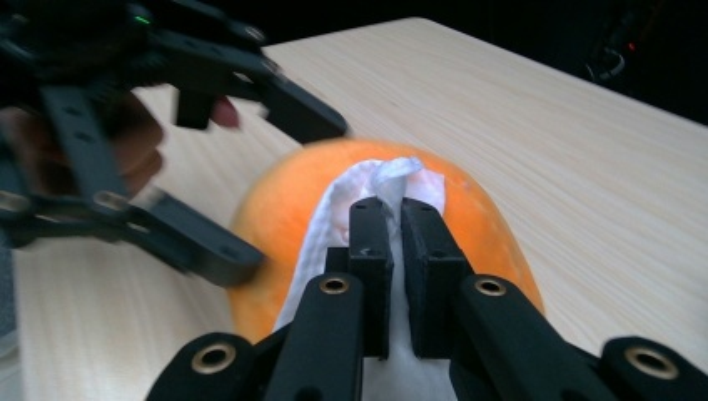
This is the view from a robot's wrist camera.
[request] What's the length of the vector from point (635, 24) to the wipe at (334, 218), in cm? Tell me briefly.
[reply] Roughly 199.9 cm.
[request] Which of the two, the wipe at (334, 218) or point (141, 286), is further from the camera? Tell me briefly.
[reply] Point (141, 286), I'd say.
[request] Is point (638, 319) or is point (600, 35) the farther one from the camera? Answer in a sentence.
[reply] Point (600, 35) is further.
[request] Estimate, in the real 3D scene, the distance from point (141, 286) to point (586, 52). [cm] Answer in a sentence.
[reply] It comes to 174.2 cm.
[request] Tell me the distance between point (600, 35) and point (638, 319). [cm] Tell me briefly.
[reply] Somewhere around 164.0 cm.
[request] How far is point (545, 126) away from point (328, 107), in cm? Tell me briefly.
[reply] Around 30.0 cm, point to point.
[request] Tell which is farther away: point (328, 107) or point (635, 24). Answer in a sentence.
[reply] My answer is point (635, 24).
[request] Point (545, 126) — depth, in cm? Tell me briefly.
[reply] Estimated at 38.0 cm.
